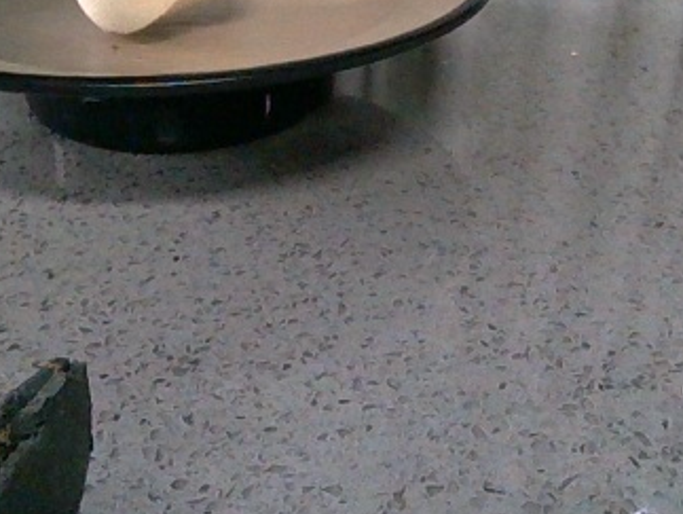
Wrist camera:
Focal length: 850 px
the point at (337, 117) range from camera ... 0.292 metres
measured depth of the point at (591, 415) ... 0.175 metres
sensor-to-point at (671, 273) distance ... 0.217 metres
distance the point at (115, 360) to the point at (337, 117) ... 0.135 metres
